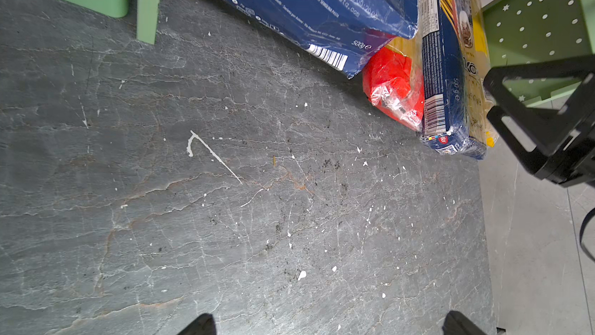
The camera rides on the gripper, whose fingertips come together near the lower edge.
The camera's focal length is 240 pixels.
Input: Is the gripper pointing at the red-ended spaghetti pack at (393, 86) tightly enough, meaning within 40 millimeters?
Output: No
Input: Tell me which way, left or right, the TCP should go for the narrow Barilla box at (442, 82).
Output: Right
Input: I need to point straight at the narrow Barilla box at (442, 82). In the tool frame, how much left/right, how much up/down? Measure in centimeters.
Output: Right by 12.1 centimeters, then up by 7.2 centimeters
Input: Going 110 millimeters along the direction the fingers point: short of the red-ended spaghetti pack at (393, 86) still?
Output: Yes
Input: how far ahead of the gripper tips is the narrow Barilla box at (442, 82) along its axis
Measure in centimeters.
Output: 21.0 centimeters
